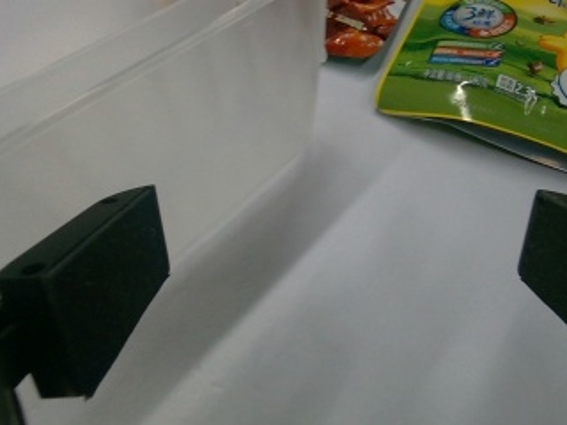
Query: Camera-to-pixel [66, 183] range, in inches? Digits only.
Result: 3.8
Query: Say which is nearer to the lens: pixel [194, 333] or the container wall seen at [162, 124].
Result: container wall seen at [162, 124]
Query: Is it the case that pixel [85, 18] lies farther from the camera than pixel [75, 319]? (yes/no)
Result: Yes.
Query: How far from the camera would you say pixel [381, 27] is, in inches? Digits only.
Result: 9.2
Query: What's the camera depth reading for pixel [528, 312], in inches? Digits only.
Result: 5.6
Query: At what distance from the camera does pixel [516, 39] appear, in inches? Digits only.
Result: 7.6
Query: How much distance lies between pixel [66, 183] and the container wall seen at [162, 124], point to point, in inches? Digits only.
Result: 1.1
